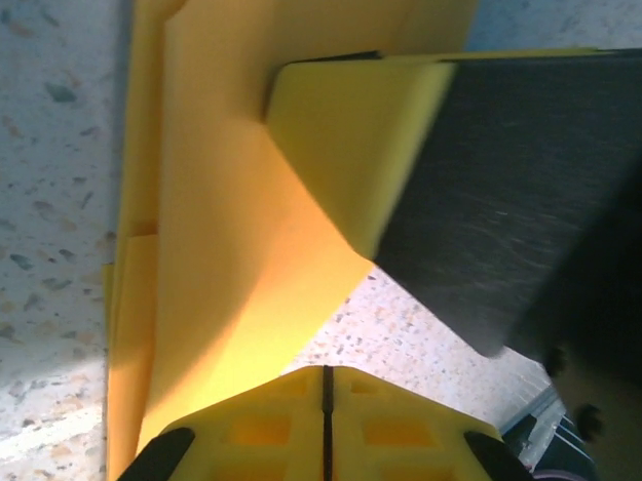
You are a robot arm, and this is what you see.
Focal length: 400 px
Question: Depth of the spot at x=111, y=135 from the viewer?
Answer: 0.07 m

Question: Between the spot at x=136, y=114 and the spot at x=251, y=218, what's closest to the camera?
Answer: the spot at x=136, y=114

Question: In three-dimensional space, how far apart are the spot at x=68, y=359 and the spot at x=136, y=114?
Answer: 0.05 m

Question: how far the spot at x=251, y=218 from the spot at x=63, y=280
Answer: 0.04 m

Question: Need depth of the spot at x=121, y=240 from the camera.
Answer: 0.08 m

